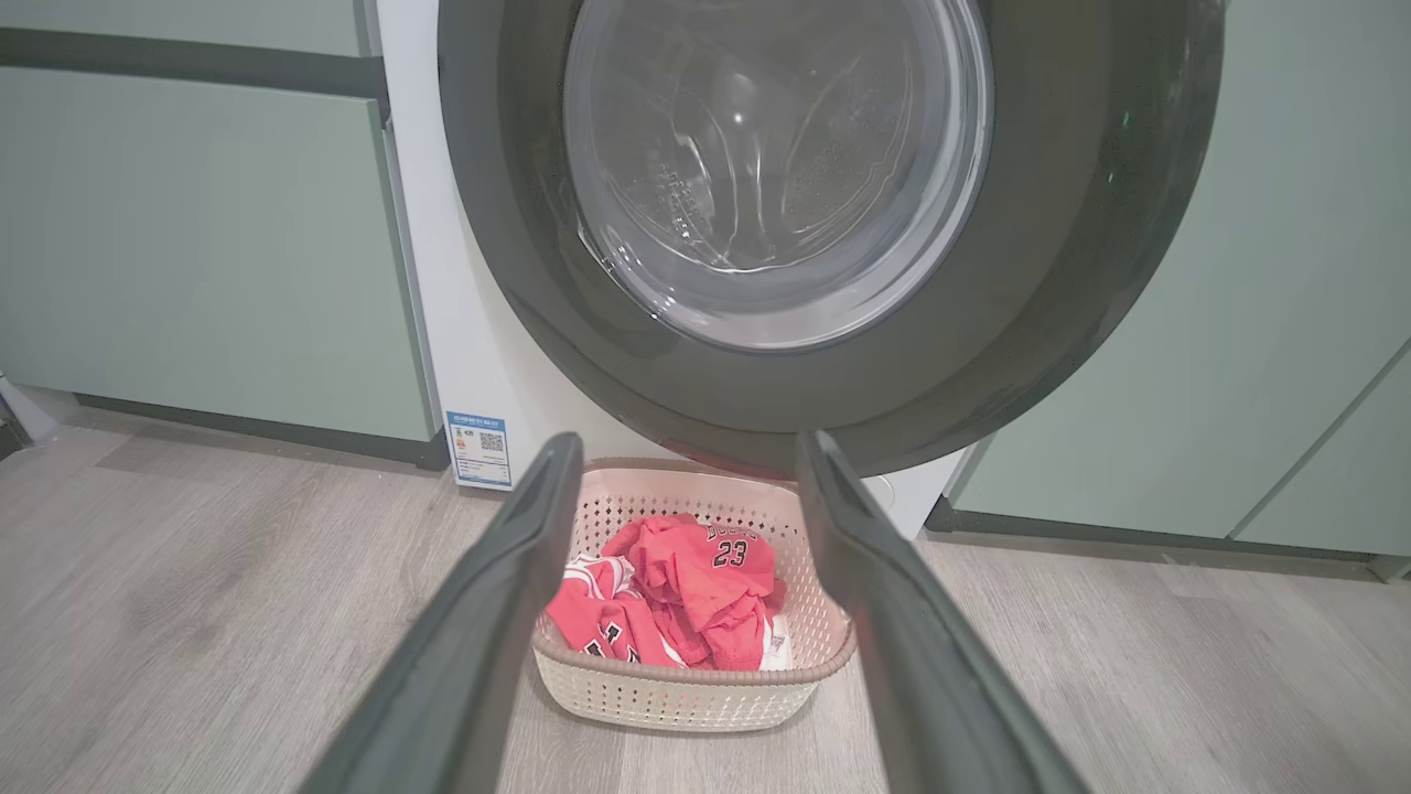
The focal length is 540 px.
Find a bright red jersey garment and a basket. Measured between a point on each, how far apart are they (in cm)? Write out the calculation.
Bright red jersey garment: pixel (702, 566), depth ≈ 54.7 cm
Basket: pixel (708, 701), depth ≈ 45.3 cm
Difference in the image plane ≈ 9.0 cm
Depth difference = 54.7 - 45.3 = 9.4 cm
Straight-line distance = sqrt(difference in the image plane^2 + depth difference^2) = sqrt(9.0^2 + 9.4^2) = 13.0 cm
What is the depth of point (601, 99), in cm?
44.3
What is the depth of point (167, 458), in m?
0.71
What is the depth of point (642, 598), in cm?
55.6
